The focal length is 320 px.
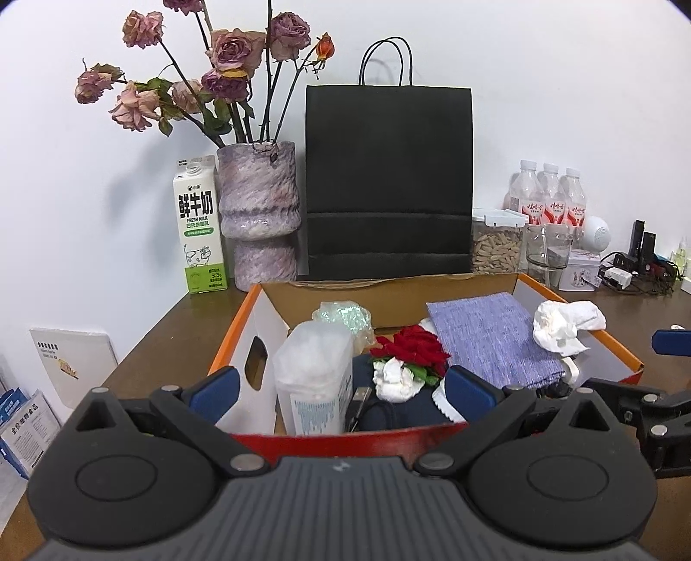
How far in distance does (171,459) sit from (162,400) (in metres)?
0.034

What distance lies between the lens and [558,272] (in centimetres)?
47.4

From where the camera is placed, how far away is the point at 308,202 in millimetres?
467

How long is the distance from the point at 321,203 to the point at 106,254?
1.799 feet

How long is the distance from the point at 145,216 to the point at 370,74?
53.0cm

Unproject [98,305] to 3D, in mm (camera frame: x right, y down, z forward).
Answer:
(-631, 43, 658)

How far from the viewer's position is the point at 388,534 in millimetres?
40

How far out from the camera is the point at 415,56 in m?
0.468

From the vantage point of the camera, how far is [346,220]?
47.6 centimetres

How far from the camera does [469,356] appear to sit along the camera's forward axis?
0.257m

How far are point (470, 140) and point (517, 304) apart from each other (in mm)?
266

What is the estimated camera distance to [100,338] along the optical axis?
0.688 m

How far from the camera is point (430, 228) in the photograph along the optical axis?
47.5 centimetres

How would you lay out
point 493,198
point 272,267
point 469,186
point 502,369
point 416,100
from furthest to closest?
1. point 493,198
2. point 272,267
3. point 469,186
4. point 416,100
5. point 502,369

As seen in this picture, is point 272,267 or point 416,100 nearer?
point 416,100

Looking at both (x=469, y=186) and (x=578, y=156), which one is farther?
(x=578, y=156)

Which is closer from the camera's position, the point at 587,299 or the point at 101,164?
the point at 587,299

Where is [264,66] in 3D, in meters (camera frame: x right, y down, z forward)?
(-0.143, -0.406, 0.474)

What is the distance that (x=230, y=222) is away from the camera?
1.534 feet

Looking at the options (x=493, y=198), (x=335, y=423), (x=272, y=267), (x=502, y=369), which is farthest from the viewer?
(x=493, y=198)

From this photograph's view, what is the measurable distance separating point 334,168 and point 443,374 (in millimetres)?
334

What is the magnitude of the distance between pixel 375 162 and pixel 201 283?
0.352 metres

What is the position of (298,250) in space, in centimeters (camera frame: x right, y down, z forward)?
(-7.8, -6.6, 55.6)
